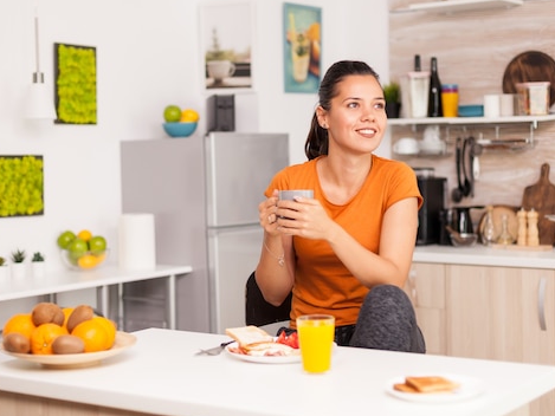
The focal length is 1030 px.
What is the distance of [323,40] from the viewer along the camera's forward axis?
5182 mm

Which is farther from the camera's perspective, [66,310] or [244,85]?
[244,85]

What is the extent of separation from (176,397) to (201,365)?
267mm

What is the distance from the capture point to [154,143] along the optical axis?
4751 mm

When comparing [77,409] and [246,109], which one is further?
[246,109]

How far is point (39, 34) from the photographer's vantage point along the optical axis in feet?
14.8

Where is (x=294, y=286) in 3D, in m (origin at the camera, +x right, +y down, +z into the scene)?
(0.05, 0.23, 3.02)

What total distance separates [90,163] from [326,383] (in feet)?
9.92

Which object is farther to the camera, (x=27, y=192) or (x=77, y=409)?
(x=27, y=192)

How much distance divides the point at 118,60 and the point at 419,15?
4.77 ft

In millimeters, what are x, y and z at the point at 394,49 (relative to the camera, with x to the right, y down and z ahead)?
(574, -780, 5050)

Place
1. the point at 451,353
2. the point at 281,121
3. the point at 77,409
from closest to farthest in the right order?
the point at 77,409, the point at 451,353, the point at 281,121

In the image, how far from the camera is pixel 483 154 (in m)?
4.77

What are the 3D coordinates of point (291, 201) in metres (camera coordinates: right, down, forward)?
(0.04, -0.02, 2.56)

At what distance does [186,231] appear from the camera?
468cm

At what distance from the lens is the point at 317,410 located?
5.66ft

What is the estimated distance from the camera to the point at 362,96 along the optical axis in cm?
288

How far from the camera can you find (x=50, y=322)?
7.16 ft

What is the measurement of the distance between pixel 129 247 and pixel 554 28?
83.0 inches

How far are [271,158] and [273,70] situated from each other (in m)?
0.48

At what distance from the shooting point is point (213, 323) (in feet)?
15.2

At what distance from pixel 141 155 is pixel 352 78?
6.86ft

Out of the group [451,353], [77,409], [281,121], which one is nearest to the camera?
[77,409]
